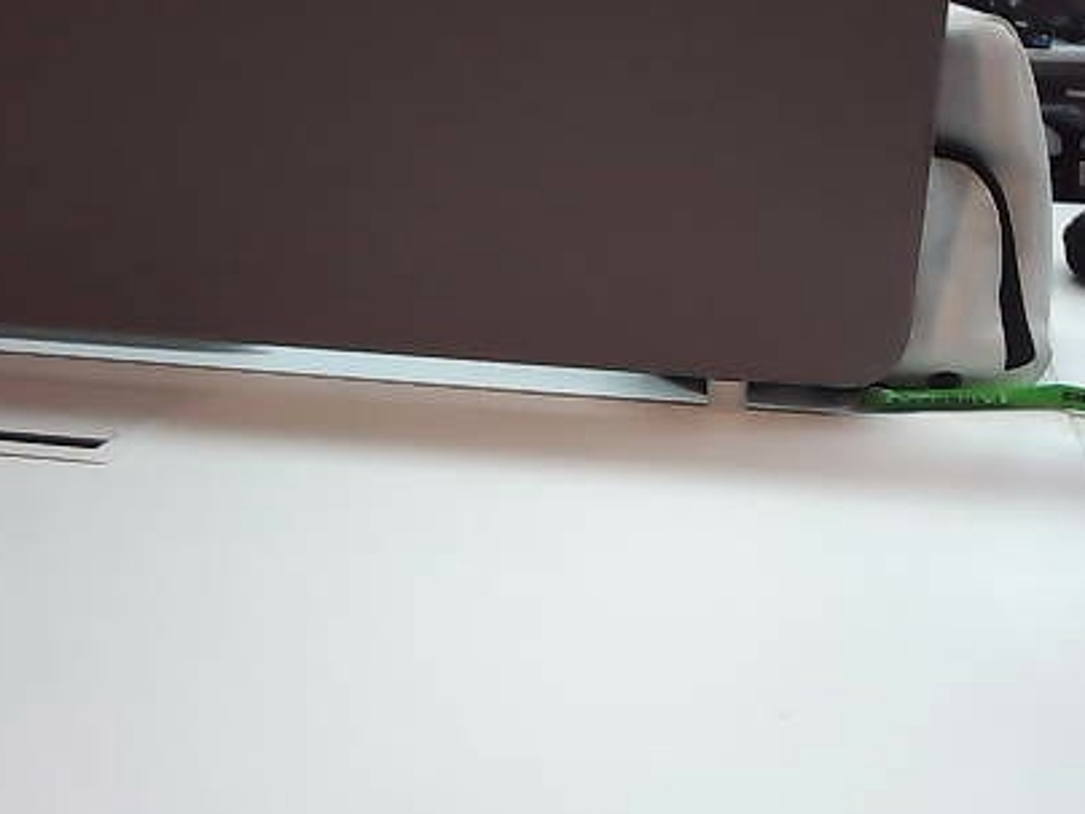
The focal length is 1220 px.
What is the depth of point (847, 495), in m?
0.608
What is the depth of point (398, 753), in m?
0.407
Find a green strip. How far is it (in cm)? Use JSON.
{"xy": [882, 396], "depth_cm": 72.1}
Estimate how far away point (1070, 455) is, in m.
0.664
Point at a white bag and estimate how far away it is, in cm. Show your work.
Location: (984, 275)
Endpoints: (967, 382), (1021, 47)
Apparent size = sqrt((1021 - 967)^2 + (382 - 47)^2) = 339 px
Physical size: about 19.4 cm
Depth = focal length * physical size / apparent size = 1220 * 19.4 / 339 = 69.8 cm
